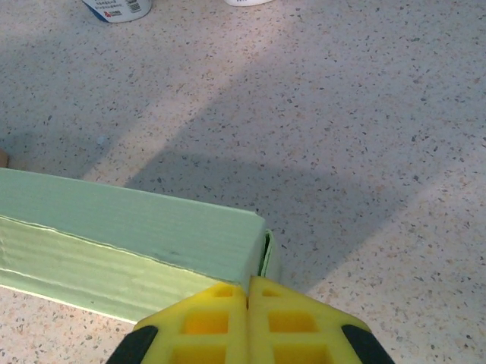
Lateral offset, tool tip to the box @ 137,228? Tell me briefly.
About 1.4 inches to the left, I think.
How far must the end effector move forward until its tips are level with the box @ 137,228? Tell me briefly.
Around 0.5 inches to go.
